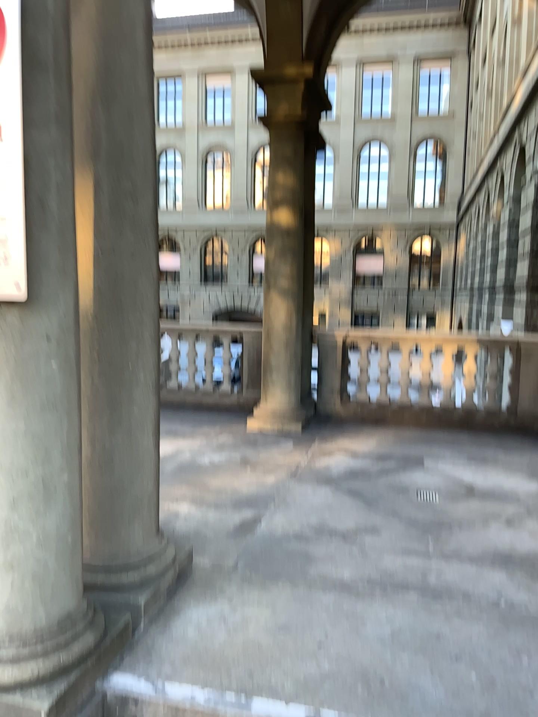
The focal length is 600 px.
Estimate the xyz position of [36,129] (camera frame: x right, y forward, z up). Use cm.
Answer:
(-73, 188, 70)

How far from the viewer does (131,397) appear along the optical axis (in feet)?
8.67

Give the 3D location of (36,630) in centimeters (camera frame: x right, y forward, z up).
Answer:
(-79, 203, -95)

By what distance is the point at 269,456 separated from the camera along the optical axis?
4906 millimetres

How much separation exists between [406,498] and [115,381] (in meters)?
2.13

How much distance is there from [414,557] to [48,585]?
71.5 inches

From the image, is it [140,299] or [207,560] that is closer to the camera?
[140,299]

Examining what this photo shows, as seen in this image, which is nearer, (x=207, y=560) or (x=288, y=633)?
(x=288, y=633)

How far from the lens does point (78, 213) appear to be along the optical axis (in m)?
2.35

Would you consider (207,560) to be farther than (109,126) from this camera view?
Yes

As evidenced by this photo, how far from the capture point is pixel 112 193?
2512mm

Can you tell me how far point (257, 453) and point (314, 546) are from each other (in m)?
1.81

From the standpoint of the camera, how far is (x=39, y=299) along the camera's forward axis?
6.37 feet

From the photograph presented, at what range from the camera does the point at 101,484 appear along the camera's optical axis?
2.62 metres

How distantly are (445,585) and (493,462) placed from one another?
219cm

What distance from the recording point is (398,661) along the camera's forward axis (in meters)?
2.23

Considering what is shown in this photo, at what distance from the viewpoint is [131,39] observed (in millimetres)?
2484

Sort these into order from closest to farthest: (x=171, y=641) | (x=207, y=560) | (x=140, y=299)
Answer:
(x=171, y=641) < (x=140, y=299) < (x=207, y=560)

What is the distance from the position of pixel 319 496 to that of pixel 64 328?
238 cm

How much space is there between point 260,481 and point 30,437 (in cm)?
242

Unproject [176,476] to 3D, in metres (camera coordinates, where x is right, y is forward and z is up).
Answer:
(-0.64, 4.16, -0.88)

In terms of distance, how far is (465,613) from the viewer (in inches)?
101

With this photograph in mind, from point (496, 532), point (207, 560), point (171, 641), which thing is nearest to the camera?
point (171, 641)
